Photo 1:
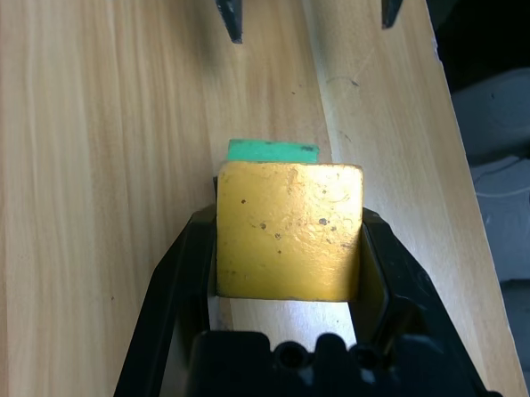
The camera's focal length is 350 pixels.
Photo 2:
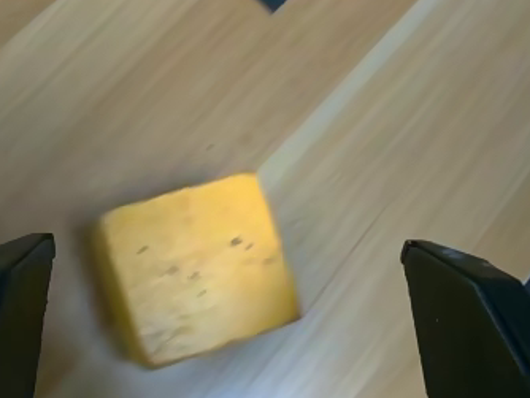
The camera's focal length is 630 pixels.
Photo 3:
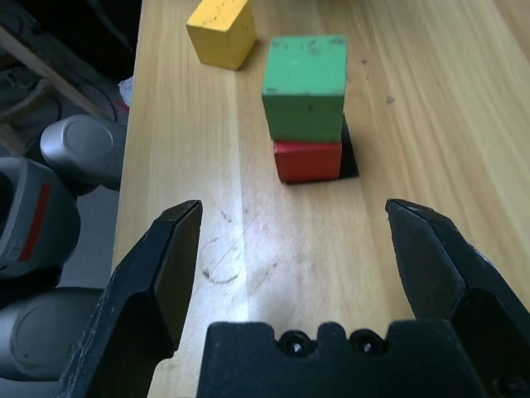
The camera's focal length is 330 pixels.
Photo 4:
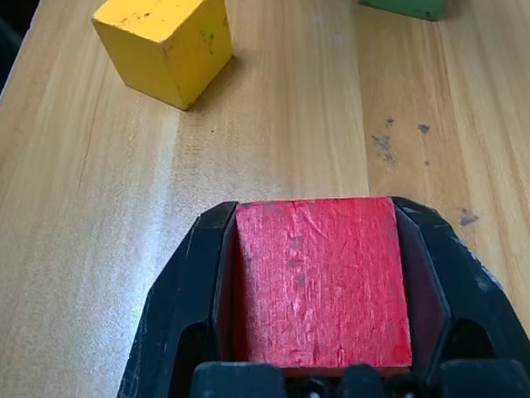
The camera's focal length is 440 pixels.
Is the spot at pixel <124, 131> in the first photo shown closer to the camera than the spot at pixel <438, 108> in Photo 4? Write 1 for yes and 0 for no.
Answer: 0
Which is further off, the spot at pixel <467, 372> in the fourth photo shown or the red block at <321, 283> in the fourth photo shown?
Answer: the red block at <321, 283> in the fourth photo shown
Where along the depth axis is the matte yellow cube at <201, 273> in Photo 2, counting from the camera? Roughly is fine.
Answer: about 15 centimetres
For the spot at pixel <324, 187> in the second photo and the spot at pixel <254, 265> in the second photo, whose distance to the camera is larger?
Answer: the spot at pixel <324, 187> in the second photo
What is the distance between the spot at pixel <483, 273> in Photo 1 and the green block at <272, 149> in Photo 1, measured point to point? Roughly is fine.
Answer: about 17 centimetres
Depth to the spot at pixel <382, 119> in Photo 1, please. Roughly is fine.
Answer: about 25 centimetres
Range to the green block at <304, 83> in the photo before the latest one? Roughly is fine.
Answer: about 16 centimetres
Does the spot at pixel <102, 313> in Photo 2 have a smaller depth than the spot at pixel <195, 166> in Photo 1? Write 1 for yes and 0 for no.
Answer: 1
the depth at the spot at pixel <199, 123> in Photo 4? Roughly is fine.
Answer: about 20 centimetres
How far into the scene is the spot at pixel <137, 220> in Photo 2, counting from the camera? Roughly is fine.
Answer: about 14 centimetres
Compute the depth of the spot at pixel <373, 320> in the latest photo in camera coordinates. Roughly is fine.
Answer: about 10 centimetres
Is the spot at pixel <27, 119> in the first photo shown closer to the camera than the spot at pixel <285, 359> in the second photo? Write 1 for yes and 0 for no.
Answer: 0
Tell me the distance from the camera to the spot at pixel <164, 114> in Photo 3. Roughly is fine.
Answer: about 27 centimetres
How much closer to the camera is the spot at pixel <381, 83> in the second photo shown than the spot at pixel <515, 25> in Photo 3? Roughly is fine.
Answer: 4 centimetres
